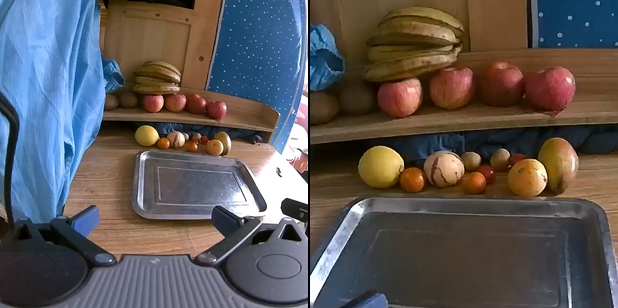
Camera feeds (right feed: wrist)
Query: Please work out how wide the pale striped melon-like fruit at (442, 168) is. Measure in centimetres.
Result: 5.0 cm
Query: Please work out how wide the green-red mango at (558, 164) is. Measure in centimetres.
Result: 4.3 cm
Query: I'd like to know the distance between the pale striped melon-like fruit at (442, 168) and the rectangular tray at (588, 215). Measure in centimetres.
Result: 19.0 cm
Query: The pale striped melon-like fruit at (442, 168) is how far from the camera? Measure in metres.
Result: 0.486 m
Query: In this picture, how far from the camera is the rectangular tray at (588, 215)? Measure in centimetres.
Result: 43.3 cm
